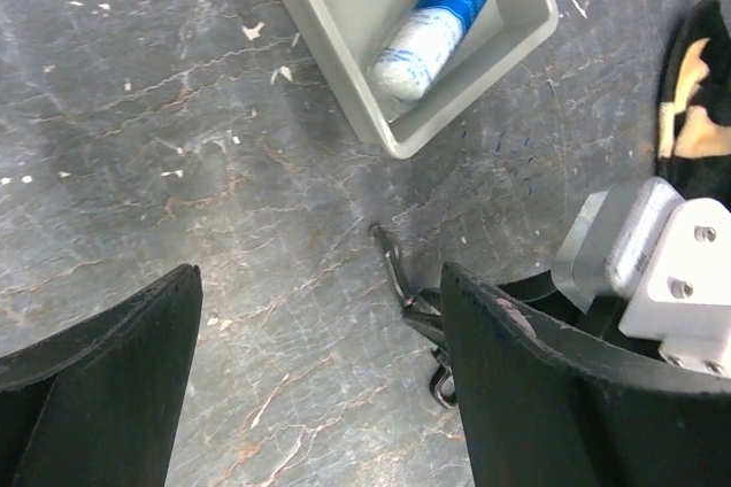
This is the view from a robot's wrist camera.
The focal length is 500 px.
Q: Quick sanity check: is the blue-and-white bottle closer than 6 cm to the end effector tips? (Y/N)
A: N
